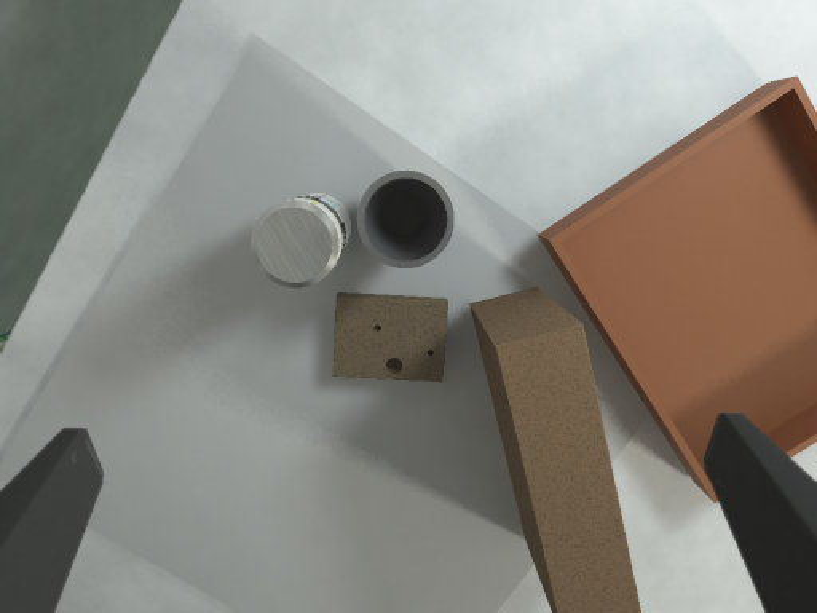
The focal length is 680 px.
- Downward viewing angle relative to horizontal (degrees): 79
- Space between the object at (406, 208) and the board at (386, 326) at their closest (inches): 1.7
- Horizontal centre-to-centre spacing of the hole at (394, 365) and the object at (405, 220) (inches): 4.7
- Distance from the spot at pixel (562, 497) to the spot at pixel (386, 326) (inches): 7.3
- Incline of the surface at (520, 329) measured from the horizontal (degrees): 90
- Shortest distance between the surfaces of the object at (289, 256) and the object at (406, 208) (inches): 0.4
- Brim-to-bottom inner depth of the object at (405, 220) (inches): 3.4
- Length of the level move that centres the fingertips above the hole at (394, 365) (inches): 4.3
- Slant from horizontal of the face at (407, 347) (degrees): 0
